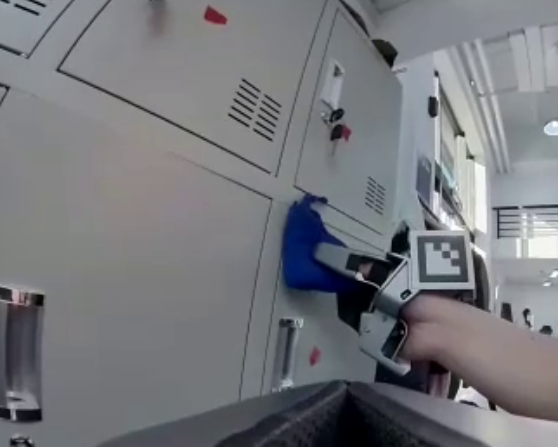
- Point to the cloth.
- 302,245
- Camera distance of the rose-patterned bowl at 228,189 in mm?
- I can't answer that: there isn't a rose-patterned bowl in the photo.
- Please tell me the depth of the point at 191,175 as seen from the camera. (Unit: mm)
- 276 millimetres
- Where along the depth axis is the point at 226,293, counting from the camera in mm?
- 287 millimetres
